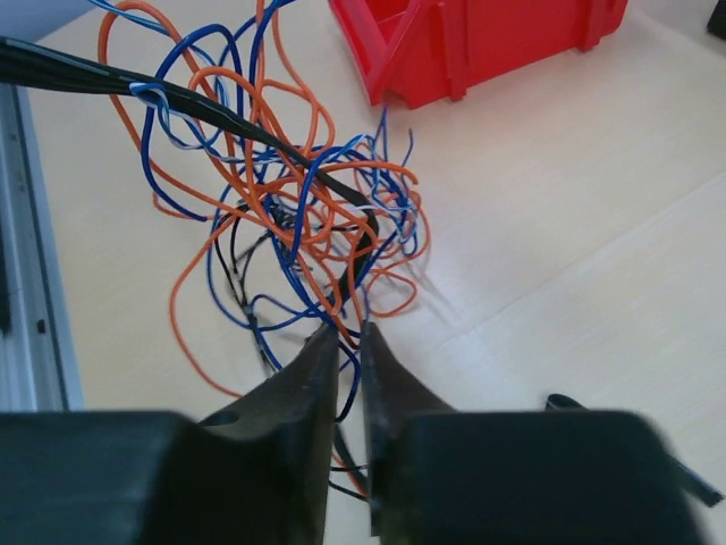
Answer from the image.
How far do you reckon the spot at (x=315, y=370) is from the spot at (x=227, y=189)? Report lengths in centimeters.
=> 24.0 centimeters
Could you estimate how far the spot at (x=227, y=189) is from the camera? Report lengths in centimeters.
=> 30.9 centimeters
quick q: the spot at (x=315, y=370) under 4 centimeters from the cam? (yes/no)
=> No
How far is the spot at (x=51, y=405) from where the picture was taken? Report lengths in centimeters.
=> 26.7 centimeters
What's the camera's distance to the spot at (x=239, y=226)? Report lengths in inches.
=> 11.6 inches
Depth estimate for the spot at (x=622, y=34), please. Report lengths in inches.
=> 11.3 inches
